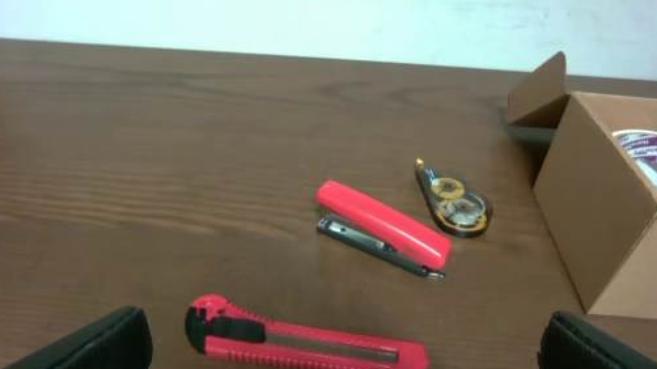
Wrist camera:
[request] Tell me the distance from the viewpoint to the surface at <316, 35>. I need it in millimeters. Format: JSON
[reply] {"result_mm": 578}
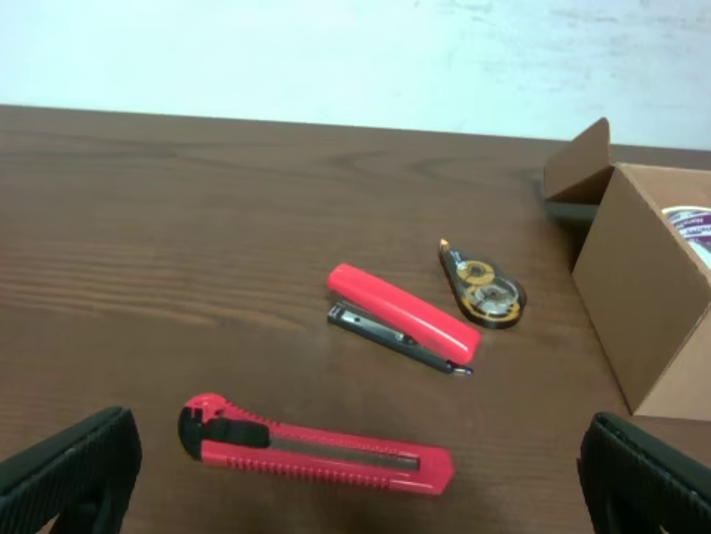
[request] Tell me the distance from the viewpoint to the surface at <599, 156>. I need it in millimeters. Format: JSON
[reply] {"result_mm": 361}
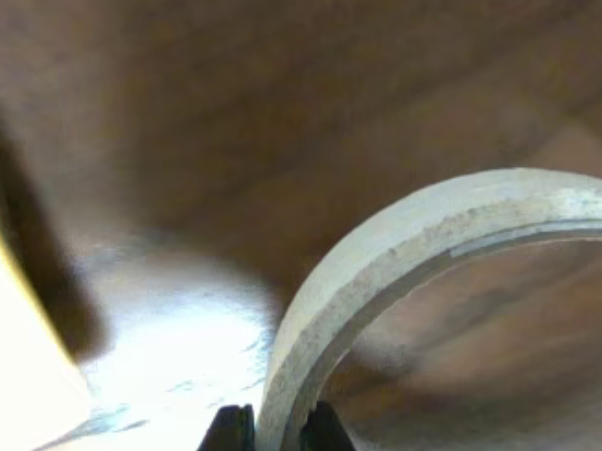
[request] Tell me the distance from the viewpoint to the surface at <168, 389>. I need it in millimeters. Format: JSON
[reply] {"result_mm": 126}
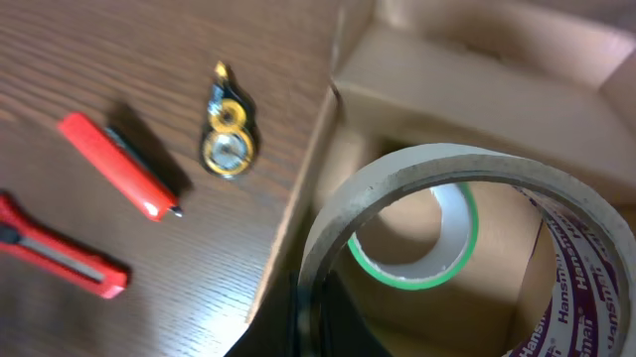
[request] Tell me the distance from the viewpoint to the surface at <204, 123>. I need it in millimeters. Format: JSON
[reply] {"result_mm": 278}
